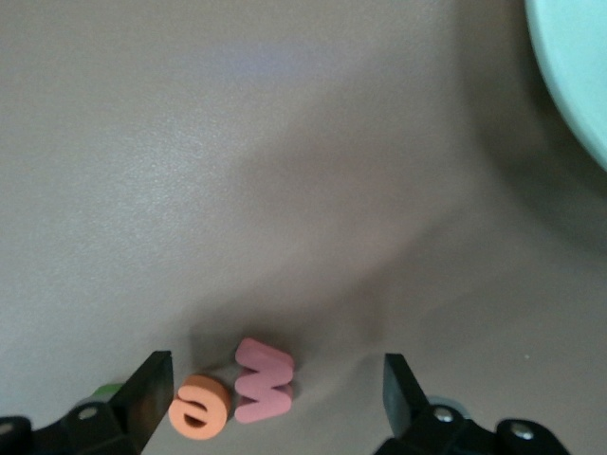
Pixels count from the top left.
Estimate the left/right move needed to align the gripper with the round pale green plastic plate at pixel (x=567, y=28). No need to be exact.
right 97 mm

